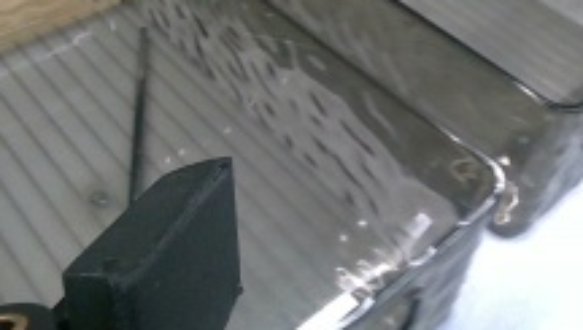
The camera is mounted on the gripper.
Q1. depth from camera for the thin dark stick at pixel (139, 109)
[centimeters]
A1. about 28.4 centimeters

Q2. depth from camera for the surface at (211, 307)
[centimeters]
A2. about 9.0 centimeters

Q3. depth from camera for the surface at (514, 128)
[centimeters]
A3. about 19.1 centimeters

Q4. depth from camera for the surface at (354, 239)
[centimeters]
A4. about 23.4 centimeters

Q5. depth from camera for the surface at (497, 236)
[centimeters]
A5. about 23.2 centimeters

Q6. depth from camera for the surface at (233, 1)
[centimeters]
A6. about 23.3 centimeters

